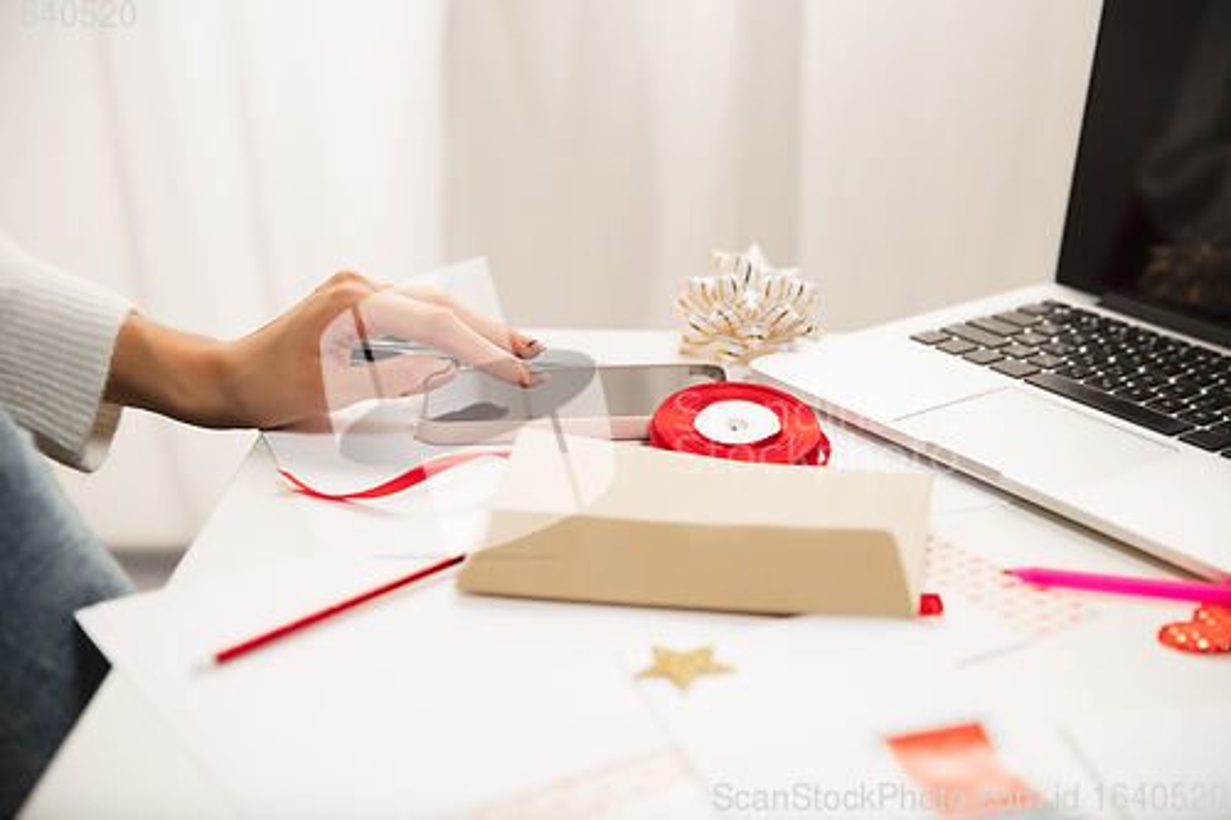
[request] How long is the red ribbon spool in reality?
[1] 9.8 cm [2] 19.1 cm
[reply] 1
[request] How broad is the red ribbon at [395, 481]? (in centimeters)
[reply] 0.7 cm
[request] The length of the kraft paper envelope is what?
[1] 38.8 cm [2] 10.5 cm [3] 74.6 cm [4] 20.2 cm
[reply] 4
